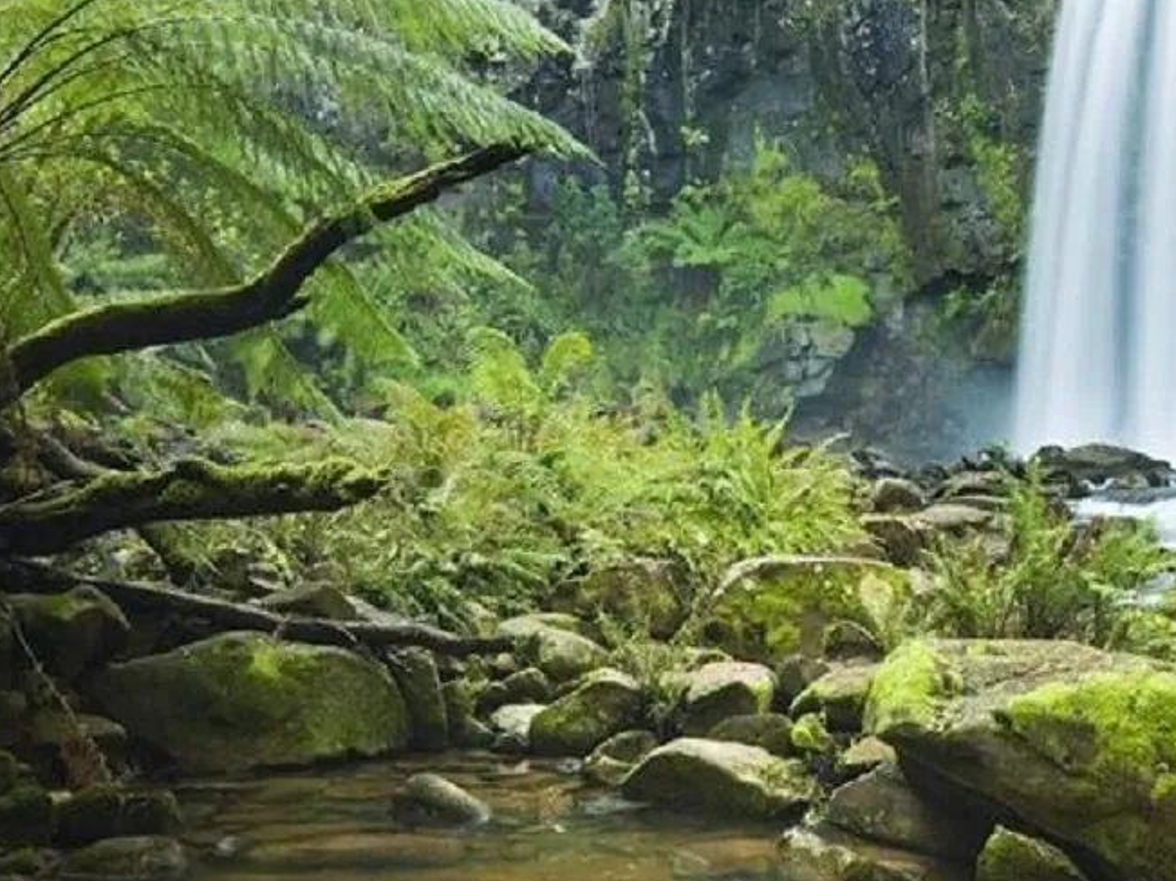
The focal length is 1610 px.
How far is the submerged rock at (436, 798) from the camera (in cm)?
399.8
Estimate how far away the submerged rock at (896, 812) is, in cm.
361.7
